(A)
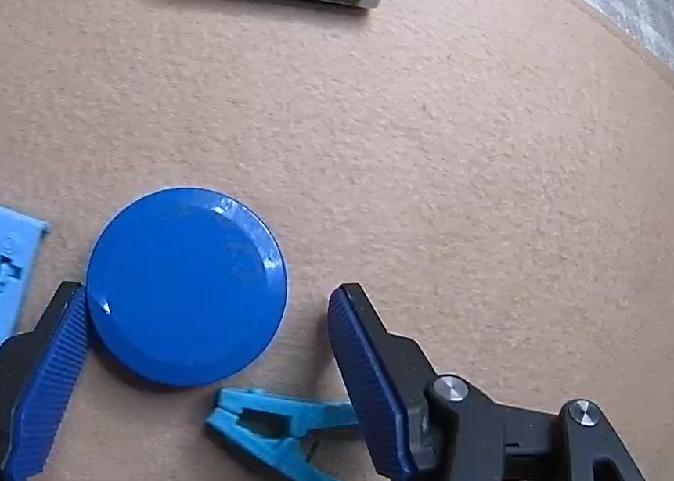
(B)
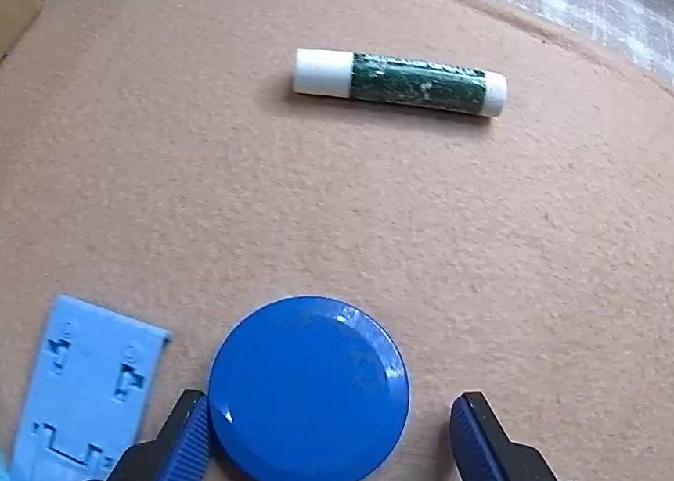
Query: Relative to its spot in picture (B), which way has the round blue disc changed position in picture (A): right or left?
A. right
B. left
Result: B. left
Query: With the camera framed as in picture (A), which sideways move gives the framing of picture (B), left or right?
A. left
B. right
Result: A. left
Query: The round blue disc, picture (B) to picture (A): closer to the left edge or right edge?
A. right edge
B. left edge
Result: B. left edge
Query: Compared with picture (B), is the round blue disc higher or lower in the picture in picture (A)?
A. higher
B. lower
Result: A. higher
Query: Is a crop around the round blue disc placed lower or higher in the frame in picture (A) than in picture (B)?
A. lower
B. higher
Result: B. higher
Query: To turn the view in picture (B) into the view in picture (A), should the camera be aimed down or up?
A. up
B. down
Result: B. down
